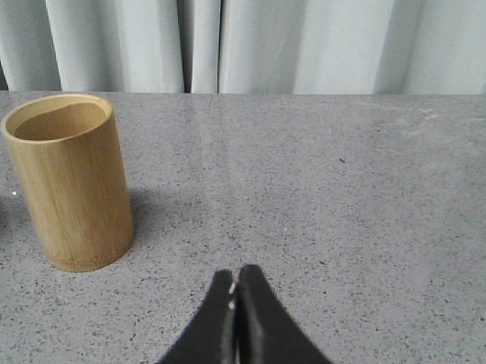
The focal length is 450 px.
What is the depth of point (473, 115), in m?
0.624
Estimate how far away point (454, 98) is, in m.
0.670
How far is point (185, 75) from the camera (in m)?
0.700
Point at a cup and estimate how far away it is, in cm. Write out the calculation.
Location: (93, 223)
Opposite edges: (49, 95), (106, 265)
Size in the image = √((106 − 49)² + (265 − 95)²) = 179 px
Physical size ≈ 14.8 cm
Distance from the camera = focal length × physical size ÷ size in the image = 450 × 14.8 ÷ 179 = 37.2 cm
